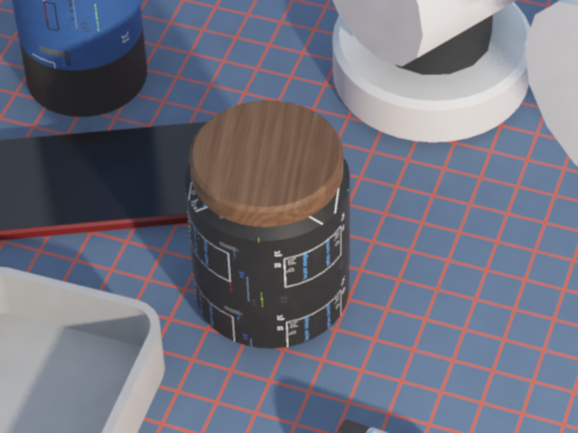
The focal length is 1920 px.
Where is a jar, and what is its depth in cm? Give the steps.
Location: (269, 223)
Edges: (267, 100), (267, 347)
Apparent size = 347 - 100 = 247 px
Physical size: about 13.6 cm
Depth = focal length * physical size / apparent size = 1920 * 13.6 / 247 = 105.7 cm
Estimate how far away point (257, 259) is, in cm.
99.4
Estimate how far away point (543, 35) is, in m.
0.814
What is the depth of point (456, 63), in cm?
114.2
